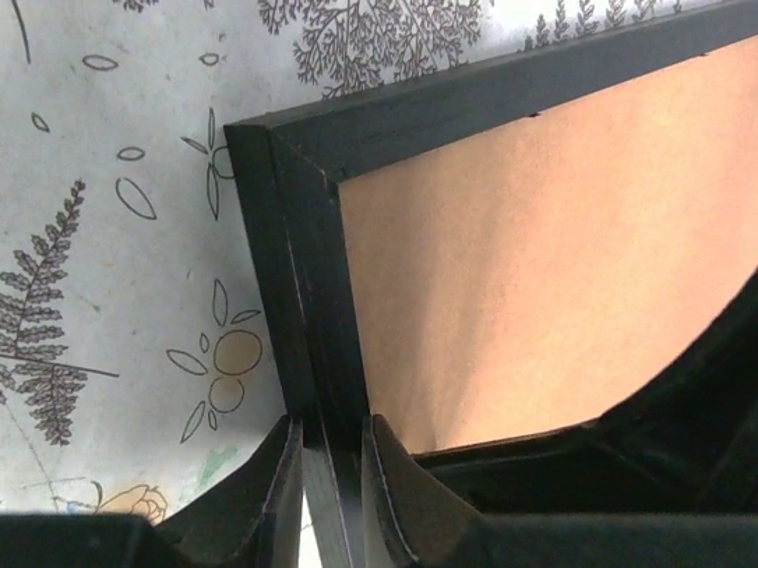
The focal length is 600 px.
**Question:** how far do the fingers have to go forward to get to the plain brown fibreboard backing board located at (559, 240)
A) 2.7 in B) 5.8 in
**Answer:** A

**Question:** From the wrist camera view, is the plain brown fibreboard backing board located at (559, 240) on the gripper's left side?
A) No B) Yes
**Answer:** A

